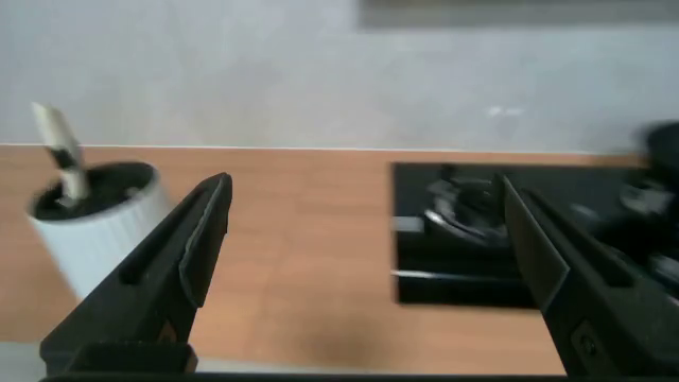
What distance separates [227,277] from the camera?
1.818 feet

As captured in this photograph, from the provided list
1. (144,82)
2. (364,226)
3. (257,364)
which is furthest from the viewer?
(144,82)

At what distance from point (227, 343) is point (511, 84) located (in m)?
0.785

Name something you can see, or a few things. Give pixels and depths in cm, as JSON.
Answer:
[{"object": "gas hob", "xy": [477, 244], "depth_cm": 59.9}]

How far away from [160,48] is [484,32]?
74.3cm

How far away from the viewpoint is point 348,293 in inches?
20.57

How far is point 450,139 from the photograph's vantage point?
884 millimetres

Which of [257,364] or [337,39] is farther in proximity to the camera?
[337,39]

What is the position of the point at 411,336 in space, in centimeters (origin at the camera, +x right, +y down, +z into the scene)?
(9.9, 19.6, 46.1)

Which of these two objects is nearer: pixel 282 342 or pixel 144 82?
pixel 282 342

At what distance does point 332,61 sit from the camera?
793 millimetres

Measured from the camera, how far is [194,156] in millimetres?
914

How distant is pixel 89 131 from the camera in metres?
0.981

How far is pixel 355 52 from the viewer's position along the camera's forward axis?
778mm

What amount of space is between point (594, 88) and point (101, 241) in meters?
0.988

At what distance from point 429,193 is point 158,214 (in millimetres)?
513

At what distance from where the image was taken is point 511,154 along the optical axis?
2.899 feet

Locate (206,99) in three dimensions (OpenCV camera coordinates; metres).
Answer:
(-0.337, -0.236, 0.884)
